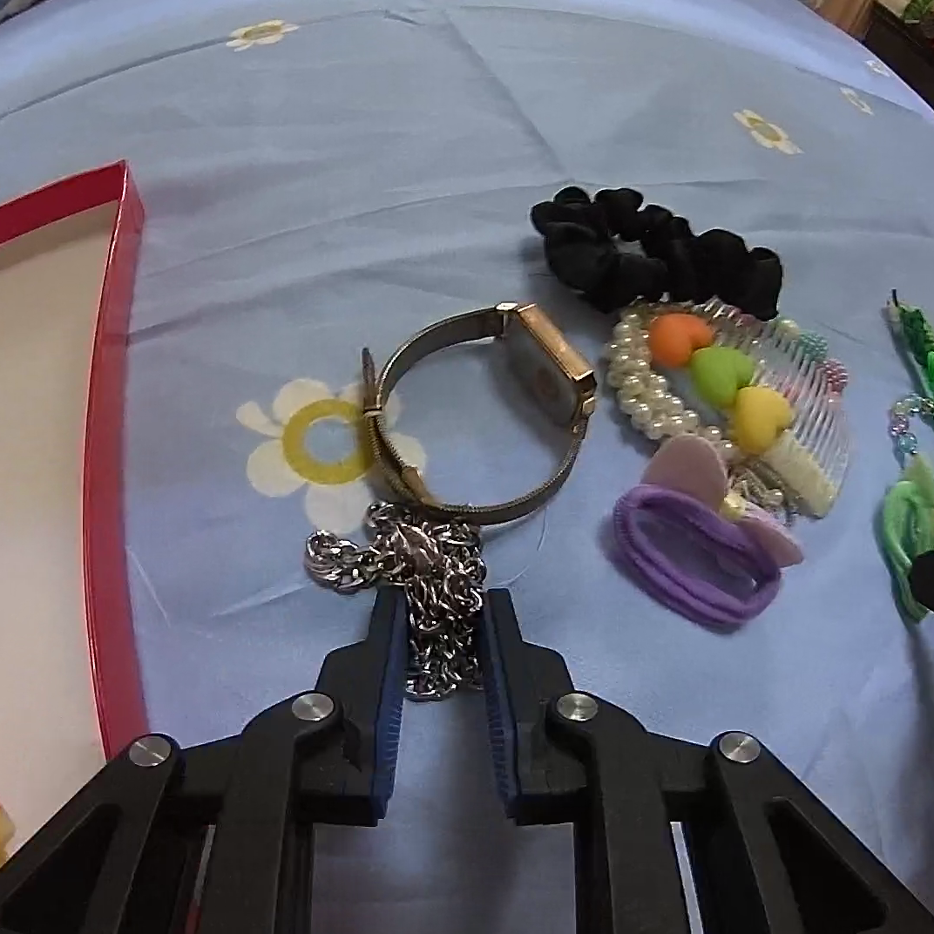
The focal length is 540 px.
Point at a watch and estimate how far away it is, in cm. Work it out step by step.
Position in the image: (560, 381)
Edge pixels: (375, 458), (594, 376)
Span in pixels = sqrt((594 - 375)^2 + (458 - 376)^2) = 234 px
Physical span ≈ 5.9 cm
Distance from the camera = focal length * physical span / span in pixels = 540 * 5.9 / 234 = 13.6 cm
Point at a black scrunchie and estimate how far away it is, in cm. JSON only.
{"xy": [686, 267], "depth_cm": 14.5}
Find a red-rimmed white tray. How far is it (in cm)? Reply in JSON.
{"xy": [13, 684], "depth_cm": 10.2}
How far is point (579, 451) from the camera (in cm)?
14.5
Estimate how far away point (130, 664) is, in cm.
10.4
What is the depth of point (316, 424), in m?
0.142
